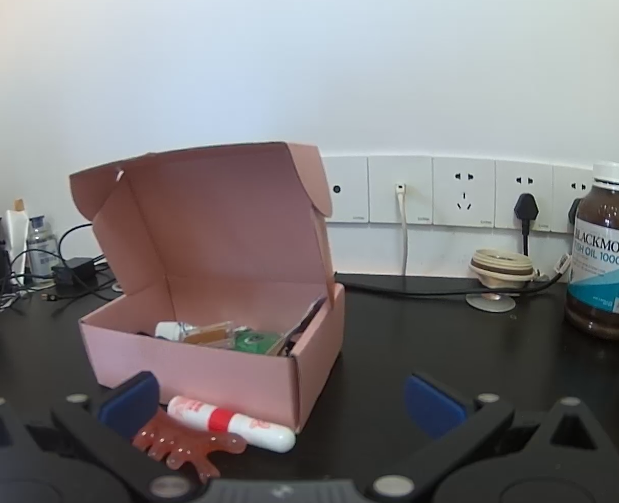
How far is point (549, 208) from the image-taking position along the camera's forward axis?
43.2cm

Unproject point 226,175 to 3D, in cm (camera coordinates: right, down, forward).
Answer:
(-5.8, -5.5, 26.2)

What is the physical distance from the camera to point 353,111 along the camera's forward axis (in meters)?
0.484

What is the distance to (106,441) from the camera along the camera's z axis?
61 millimetres

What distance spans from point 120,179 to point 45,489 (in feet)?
0.892

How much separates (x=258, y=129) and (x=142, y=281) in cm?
30.3

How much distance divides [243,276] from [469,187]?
1.040 ft

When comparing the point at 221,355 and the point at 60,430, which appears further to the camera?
the point at 221,355

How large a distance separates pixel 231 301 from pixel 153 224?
0.097m

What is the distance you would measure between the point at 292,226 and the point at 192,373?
12.6 centimetres

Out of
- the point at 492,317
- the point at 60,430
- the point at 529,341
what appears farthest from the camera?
the point at 492,317

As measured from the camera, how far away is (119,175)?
26.9 centimetres

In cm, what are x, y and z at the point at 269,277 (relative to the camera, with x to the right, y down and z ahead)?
(-3.3, 2.1, 31.3)

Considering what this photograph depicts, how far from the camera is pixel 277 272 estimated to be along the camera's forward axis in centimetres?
30.8

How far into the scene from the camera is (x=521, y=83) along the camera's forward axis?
1.355ft

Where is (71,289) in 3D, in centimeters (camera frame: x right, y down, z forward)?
(-36.9, 5.2, 50.5)

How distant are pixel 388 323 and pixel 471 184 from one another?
230 millimetres

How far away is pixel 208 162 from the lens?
0.258 m

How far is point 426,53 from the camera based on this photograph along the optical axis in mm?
440

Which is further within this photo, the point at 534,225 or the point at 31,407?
the point at 534,225

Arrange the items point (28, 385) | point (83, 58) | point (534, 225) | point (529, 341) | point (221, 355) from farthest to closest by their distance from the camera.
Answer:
point (83, 58), point (534, 225), point (529, 341), point (28, 385), point (221, 355)

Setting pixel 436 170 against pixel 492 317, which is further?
pixel 436 170

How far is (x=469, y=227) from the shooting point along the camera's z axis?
473 mm
